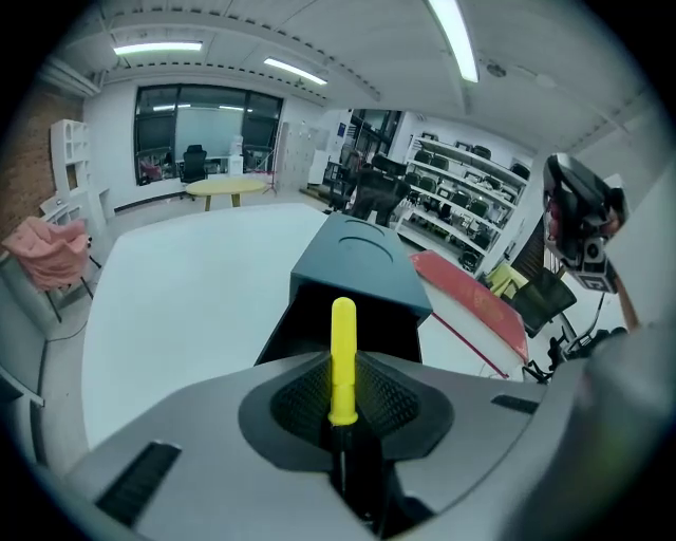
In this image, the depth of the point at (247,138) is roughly 315 cm.
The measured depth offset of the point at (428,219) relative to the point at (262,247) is 235 cm.
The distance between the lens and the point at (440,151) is 220 cm.
